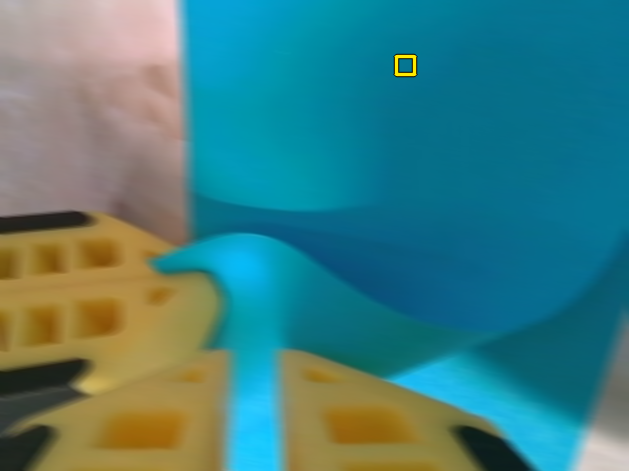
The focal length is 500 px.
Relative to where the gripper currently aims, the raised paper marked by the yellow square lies three centimetres to the right and five centimetres up.
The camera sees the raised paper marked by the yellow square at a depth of nine centimetres.
